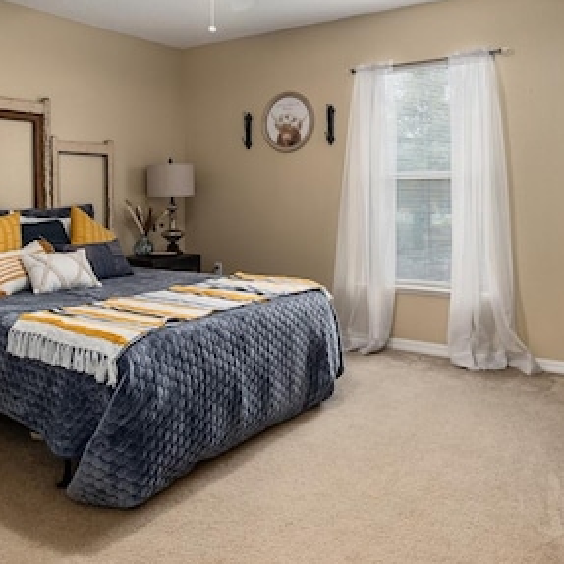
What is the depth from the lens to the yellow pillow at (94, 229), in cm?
431.6
